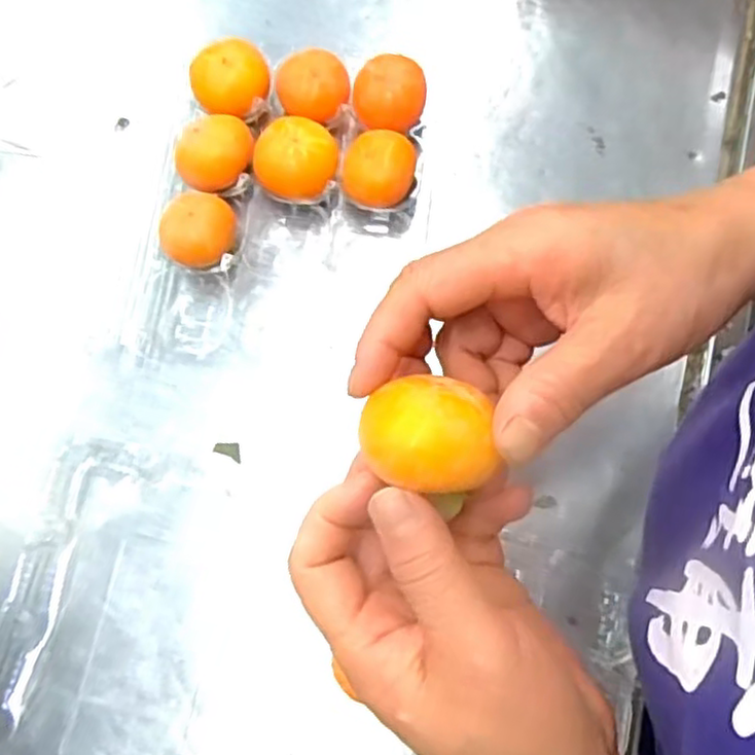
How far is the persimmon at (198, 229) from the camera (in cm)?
44.6
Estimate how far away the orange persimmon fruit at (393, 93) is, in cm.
47.6
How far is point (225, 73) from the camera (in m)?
0.46
